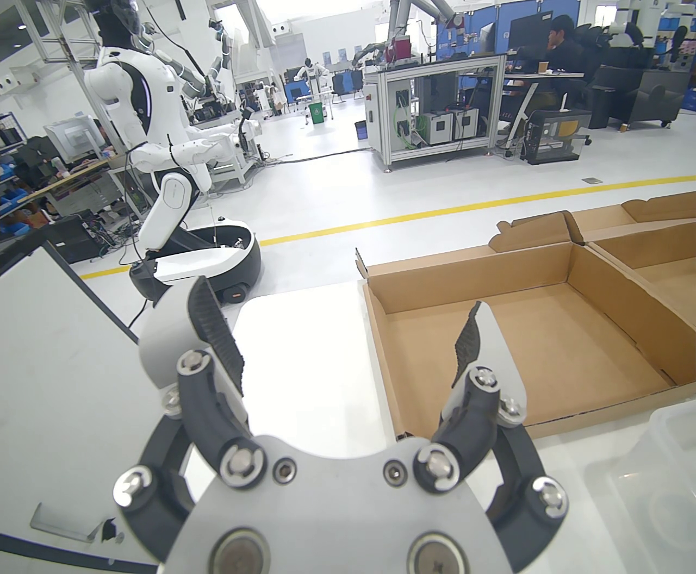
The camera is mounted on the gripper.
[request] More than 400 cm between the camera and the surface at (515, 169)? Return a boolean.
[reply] False
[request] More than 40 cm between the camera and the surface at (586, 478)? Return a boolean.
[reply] False
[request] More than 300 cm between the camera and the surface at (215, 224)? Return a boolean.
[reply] False
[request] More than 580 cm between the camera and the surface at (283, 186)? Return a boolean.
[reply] False
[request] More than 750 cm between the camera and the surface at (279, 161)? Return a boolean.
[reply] False
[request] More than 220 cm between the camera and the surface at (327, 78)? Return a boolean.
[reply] True
